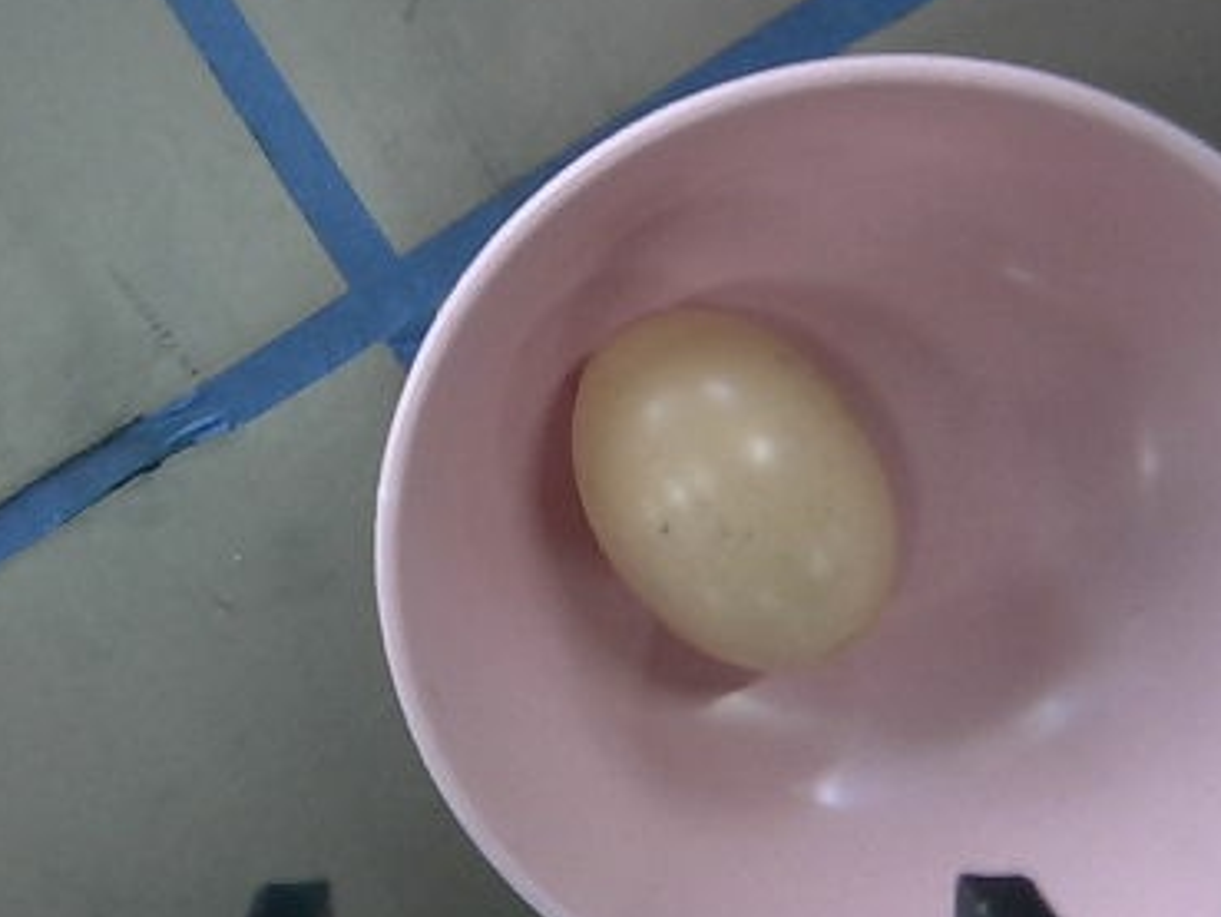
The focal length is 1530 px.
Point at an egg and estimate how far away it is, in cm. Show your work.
Position in the image: (732, 491)
Opposite edges: (603, 346), (865, 631)
Size in pixels = sqrt((865 - 603)**2 + (631 - 346)**2) = 387 px
Actual size ~ 5.8 cm
Distance from the camera = focal length * actual size / size in pixels = 1530 * 5.8 / 387 = 22.9 cm
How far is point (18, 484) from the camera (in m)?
0.279
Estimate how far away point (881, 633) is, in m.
0.253
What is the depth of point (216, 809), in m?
0.285
